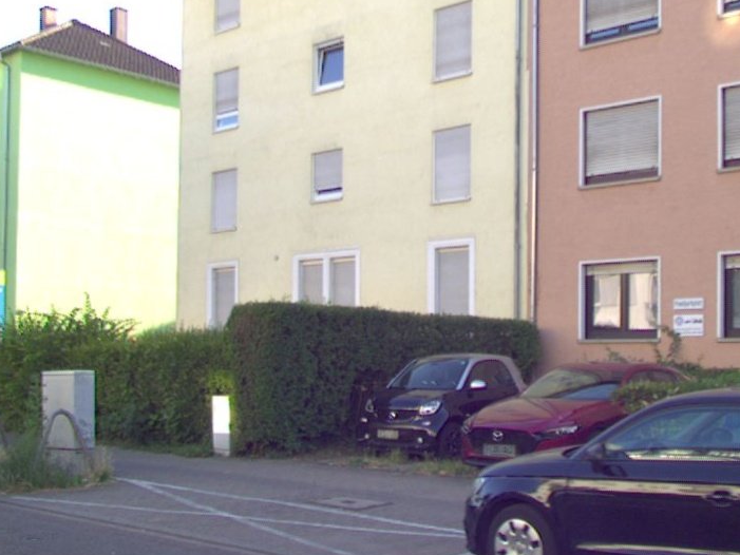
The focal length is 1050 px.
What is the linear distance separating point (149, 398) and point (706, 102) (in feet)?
36.5

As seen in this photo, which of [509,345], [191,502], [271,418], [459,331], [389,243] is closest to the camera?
[191,502]

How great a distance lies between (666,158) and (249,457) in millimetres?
9549

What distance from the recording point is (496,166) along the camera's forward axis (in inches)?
880

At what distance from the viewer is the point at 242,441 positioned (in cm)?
1579

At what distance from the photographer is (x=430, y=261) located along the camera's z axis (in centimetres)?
2348

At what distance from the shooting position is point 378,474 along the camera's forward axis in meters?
13.6

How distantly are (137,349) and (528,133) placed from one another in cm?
914

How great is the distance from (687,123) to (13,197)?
2438cm

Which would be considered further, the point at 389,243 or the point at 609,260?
the point at 389,243

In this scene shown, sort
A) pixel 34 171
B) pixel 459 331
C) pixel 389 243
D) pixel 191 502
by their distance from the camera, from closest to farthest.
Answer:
1. pixel 191 502
2. pixel 459 331
3. pixel 389 243
4. pixel 34 171

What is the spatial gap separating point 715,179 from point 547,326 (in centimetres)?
438

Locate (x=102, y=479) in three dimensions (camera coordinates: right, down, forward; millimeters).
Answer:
(-3347, 2475, 13211)

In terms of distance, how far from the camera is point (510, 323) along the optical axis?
2016cm

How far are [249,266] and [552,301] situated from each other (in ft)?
31.2

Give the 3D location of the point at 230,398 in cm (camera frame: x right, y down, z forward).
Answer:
(-210, 177, 1590)

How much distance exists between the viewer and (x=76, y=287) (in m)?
37.3

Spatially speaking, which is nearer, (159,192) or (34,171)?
(34,171)

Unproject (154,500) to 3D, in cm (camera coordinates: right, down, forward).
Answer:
(-238, 240, 1160)

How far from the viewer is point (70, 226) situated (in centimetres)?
3727

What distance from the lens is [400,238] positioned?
24.1 m

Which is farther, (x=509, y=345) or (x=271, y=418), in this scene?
(x=509, y=345)

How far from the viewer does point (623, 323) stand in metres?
20.2
